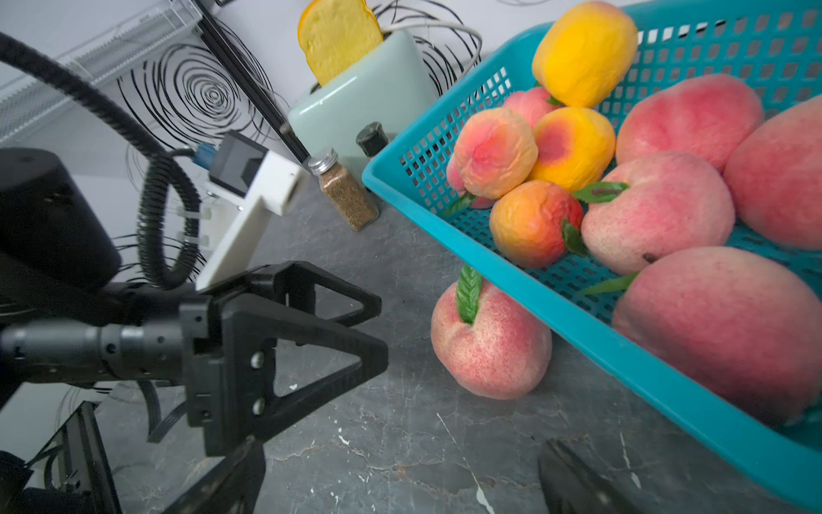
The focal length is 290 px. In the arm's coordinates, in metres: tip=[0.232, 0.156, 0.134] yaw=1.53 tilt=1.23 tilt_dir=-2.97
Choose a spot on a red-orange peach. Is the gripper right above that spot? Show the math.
Red-orange peach: pixel (495, 354)
Going straight down, the gripper lands at: (510, 469)
Gap right in the picture: about 0.017 m (measured parallel to the ground, though from here the point appears left of the landing spot)
Gap up in the picture: about 0.045 m
Picture right, in the arm's axes = (cos(yaw), sin(yaw)) = (cos(1.53), sin(1.53)) = (0.041, 0.999)
Picture up, in the arm's axes = (-sin(yaw), cos(yaw)) = (-0.999, 0.041)
Move = gap right * picture right + gap up * picture up = 0.017 * (0.041, 0.999) + 0.045 * (-0.999, 0.041) = (-0.044, 0.019) m
Goal = tip + move = (0.232, 0.156) + (-0.044, 0.019) = (0.188, 0.175) m
Distance to move = sqrt((-0.044)^2 + 0.019^2) = 0.048 m
Lined up (within 0.02 m)? 0.048 >= 0.02, so no
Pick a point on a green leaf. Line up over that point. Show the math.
Green leaf: pixel (469, 284)
Going straight down, the gripper lands at: (510, 469)
Gap right in the picture: about 0.010 m (measured parallel to the ground, though from here the point appears left of the landing spot)
Gap up in the picture: about 0.089 m
Picture right, in the arm's axes = (cos(yaw), sin(yaw)) = (cos(1.53), sin(1.53)) = (0.041, 0.999)
Picture up, in the arm's axes = (-sin(yaw), cos(yaw)) = (-0.999, 0.041)
Move = gap right * picture right + gap up * picture up = 0.010 * (0.041, 0.999) + 0.089 * (-0.999, 0.041) = (-0.089, 0.014) m
Goal = tip + move = (0.232, 0.156) + (-0.089, 0.014) = (0.143, 0.170) m
Distance to move = sqrt((-0.089)^2 + 0.014^2) = 0.090 m
Lined up before the move (within 0.02 m)? 0.090 >= 0.02, so no
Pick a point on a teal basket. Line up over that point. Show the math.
Teal basket: pixel (737, 24)
Going straight down, the gripper lands at: (510, 469)
Gap right in the picture: about 0.224 m
Gap up in the picture: about 0.221 m
Picture right, in the arm's axes = (cos(yaw), sin(yaw)) = (cos(1.53), sin(1.53)) = (0.041, 0.999)
Picture up, in the arm's axes = (-sin(yaw), cos(yaw)) = (-0.999, 0.041)
Move = gap right * picture right + gap up * picture up = 0.224 * (0.041, 0.999) + 0.221 * (-0.999, 0.041) = (-0.212, 0.233) m
Goal = tip + move = (0.232, 0.156) + (-0.212, 0.233) = (0.020, 0.389) m
Distance to move = sqrt((-0.212)^2 + 0.233^2) = 0.315 m
Lined up before the move (within 0.02 m)? 0.315 >= 0.02, so no
